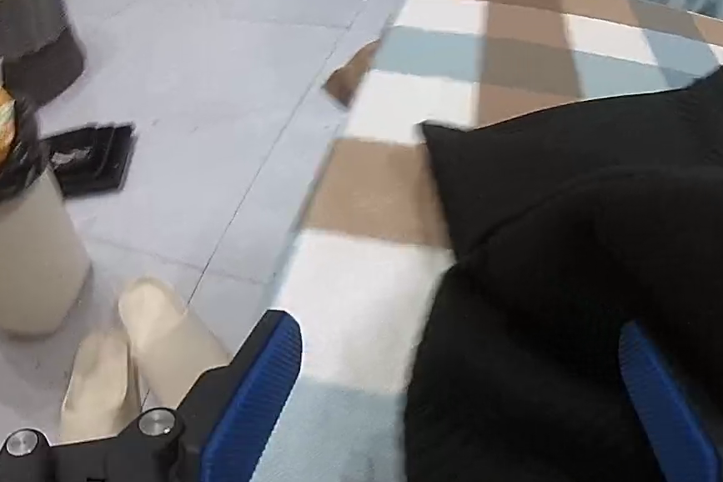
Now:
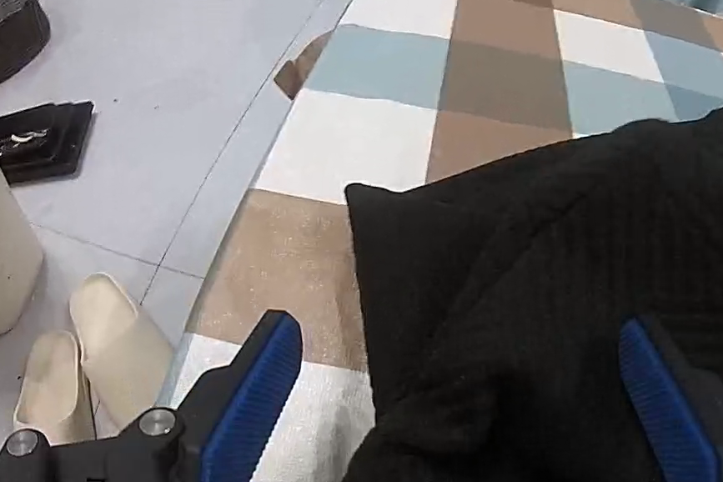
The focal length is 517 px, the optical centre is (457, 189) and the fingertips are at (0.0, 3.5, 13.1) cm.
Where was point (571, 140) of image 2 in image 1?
[580, 102]
